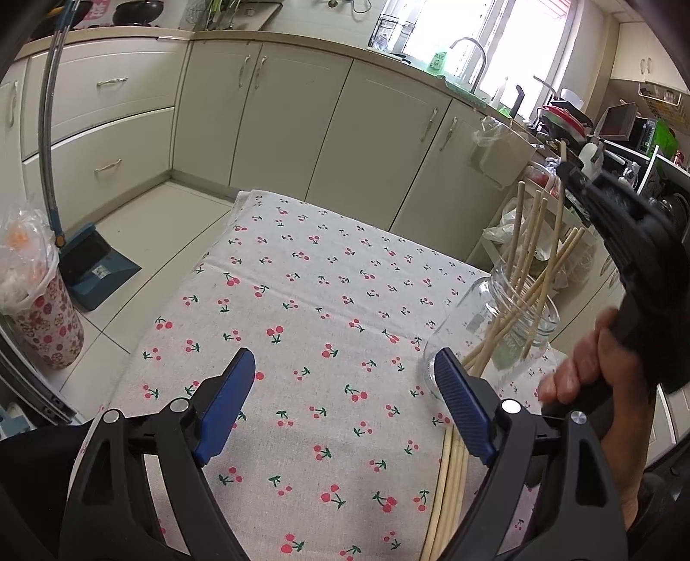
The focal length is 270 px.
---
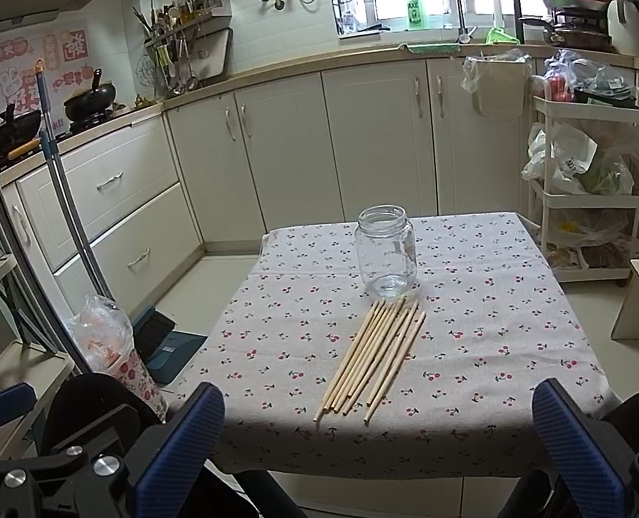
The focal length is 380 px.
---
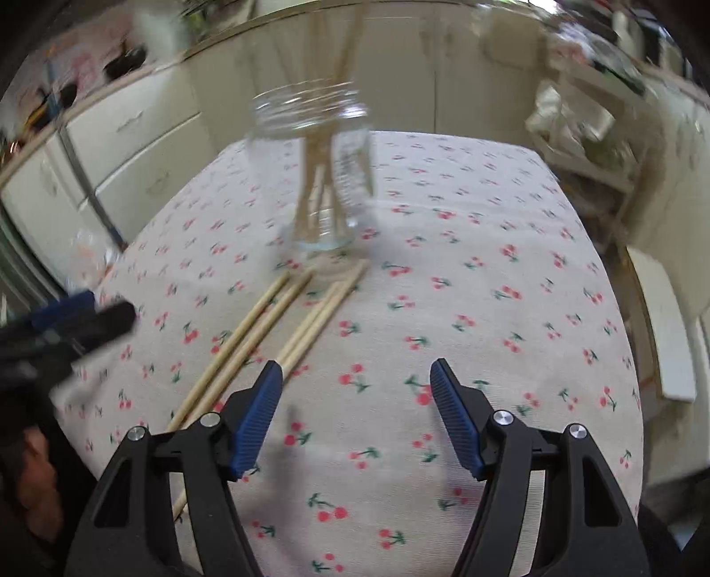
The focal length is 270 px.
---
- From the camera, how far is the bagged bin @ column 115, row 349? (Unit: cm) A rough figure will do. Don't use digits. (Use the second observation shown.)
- eighty-two centimetres
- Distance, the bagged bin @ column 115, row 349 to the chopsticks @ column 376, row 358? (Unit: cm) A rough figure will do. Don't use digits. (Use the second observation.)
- seventy centimetres
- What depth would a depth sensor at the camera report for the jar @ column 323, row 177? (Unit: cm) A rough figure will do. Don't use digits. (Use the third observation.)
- sixteen centimetres
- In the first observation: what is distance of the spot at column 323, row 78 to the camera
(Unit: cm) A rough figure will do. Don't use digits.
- seventy-five centimetres
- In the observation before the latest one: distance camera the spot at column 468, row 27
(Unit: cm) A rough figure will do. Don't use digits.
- one hundred thirty-seven centimetres
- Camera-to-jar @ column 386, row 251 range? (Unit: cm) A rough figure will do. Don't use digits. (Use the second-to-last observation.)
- fifty-one centimetres
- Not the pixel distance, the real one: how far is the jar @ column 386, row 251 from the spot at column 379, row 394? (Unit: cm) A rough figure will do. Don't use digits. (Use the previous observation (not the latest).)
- twenty centimetres
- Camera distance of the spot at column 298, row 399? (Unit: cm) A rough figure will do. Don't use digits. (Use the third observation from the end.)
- seventeen centimetres
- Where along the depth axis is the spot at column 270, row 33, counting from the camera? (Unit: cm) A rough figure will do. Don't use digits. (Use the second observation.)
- one hundred seventy-one centimetres
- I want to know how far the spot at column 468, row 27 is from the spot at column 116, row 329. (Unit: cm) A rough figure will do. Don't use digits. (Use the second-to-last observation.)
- one hundred seventy-five centimetres
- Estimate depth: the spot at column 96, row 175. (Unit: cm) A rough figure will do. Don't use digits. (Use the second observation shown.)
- one hundred twenty centimetres
